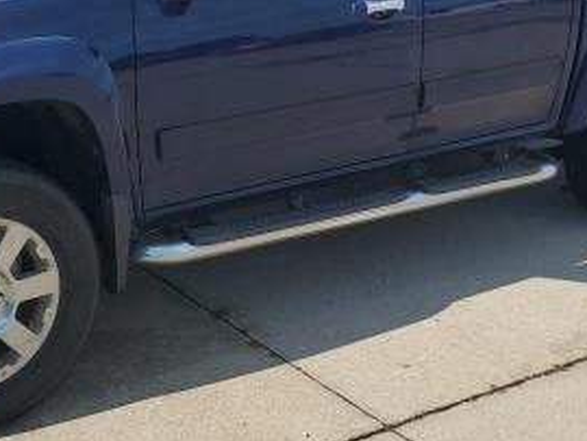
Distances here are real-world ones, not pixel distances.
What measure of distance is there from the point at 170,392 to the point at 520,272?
176 centimetres

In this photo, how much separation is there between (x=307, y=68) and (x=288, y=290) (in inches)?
40.0

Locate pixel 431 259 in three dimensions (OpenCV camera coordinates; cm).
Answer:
(57, 16, 502)

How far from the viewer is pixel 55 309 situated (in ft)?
11.5

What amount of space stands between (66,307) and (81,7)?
922 millimetres

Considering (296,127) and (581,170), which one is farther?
(581,170)

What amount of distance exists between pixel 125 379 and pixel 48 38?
3.89 ft

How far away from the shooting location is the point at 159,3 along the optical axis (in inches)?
144

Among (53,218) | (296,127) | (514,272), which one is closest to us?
(53,218)

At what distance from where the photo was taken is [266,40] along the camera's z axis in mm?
3891

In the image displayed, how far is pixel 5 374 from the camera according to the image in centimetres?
345

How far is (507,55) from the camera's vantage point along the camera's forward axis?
15.4 feet

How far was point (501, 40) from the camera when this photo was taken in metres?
4.64

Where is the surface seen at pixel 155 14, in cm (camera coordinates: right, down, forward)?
(-44, -66, 364)

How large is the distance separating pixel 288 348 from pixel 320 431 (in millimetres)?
594

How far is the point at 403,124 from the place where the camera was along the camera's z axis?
4433mm

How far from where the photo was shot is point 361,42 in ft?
13.7

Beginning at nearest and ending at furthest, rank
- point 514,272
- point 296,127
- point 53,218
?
point 53,218, point 296,127, point 514,272

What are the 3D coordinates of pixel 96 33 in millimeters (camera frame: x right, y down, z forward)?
(-603, -574, 3504)

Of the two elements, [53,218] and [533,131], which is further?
[533,131]

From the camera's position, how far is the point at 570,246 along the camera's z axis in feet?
17.1

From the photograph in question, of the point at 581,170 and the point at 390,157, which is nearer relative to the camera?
the point at 390,157

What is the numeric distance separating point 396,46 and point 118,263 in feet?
4.46
